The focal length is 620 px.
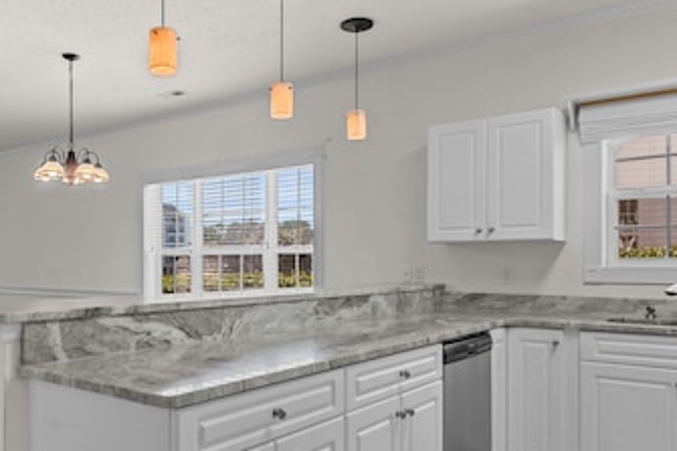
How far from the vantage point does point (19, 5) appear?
3.39 metres

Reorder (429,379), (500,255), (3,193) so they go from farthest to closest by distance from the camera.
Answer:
1. (3,193)
2. (500,255)
3. (429,379)

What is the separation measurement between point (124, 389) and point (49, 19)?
291 cm

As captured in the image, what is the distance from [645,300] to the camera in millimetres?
3867

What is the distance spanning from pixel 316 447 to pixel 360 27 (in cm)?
287

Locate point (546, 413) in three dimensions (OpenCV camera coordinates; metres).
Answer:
(1.10, 1.03, 3.53)

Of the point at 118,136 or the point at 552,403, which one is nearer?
the point at 552,403

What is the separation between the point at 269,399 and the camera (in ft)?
5.82

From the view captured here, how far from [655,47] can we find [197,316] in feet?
10.2

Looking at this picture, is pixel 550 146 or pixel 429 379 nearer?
pixel 429 379

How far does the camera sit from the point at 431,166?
4218mm

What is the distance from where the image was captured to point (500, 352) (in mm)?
3564

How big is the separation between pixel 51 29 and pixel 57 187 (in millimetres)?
3603

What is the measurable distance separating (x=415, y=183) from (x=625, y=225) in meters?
1.34

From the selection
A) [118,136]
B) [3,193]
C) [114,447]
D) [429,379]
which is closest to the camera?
[114,447]

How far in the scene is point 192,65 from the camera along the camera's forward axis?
4590 mm

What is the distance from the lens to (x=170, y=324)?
2274 millimetres

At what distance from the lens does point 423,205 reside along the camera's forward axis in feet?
15.1

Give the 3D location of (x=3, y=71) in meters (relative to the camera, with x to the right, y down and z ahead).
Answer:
(-2.56, -1.17, 4.50)

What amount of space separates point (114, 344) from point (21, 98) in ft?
13.5

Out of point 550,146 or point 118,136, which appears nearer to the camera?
point 550,146

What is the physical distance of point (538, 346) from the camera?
3.58m

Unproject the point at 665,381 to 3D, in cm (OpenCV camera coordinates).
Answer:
(155, 77, 325)
